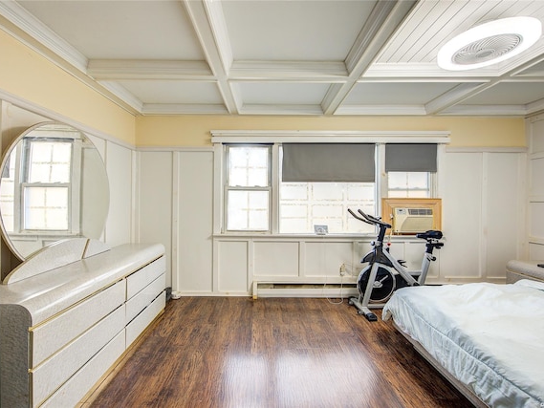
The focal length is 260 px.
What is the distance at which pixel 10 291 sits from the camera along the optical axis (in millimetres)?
1457

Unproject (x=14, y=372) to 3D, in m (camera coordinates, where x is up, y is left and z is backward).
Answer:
(-0.85, 1.30, -1.31)

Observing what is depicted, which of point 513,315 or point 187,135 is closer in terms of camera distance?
point 513,315

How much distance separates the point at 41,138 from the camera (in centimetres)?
196

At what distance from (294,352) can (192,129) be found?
2992mm

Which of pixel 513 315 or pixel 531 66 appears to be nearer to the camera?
pixel 513 315

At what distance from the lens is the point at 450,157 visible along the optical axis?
146 inches

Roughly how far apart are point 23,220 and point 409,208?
13.3ft

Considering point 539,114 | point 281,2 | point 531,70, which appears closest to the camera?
point 281,2

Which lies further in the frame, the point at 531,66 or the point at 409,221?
the point at 409,221

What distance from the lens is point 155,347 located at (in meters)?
2.42

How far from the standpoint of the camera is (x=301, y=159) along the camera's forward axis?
145 inches

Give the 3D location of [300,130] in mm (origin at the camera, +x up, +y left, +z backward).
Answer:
(1016, -395, -3641)

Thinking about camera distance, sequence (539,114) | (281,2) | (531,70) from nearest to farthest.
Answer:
(281,2) < (531,70) < (539,114)

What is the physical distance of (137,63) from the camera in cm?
243

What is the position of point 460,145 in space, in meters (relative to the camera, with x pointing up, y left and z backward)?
(0.81, -2.63, -3.71)

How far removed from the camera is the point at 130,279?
2.35m

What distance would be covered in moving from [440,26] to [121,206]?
12.1ft

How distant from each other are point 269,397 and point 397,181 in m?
3.15

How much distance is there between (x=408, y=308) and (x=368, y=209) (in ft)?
5.54

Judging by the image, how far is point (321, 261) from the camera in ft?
12.0

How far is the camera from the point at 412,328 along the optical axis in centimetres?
219

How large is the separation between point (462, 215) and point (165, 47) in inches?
163
